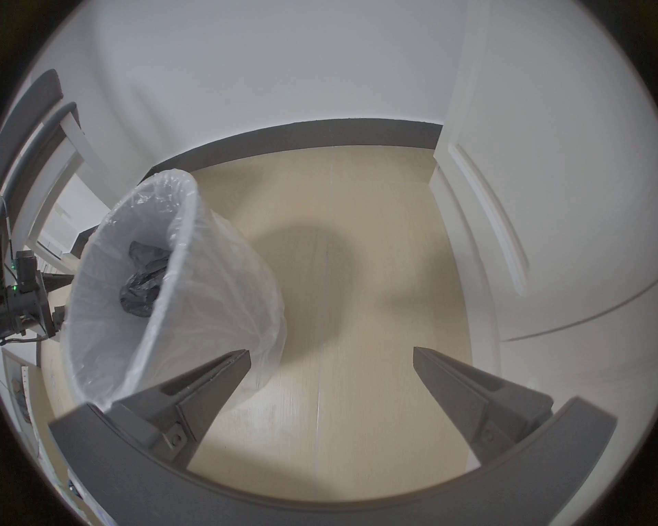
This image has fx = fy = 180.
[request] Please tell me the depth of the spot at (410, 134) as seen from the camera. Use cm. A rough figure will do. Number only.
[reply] 46
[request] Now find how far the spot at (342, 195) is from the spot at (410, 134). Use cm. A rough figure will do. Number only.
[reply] 34
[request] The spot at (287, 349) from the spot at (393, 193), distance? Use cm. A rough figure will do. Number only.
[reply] 41
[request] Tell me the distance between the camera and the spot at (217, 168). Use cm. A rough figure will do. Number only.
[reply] 55
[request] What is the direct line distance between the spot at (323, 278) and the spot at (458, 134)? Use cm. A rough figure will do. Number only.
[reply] 37
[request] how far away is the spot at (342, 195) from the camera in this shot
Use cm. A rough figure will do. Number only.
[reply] 42
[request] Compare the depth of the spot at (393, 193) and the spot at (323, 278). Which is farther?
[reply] spot at (393, 193)
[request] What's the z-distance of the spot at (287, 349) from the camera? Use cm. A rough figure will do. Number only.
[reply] 28
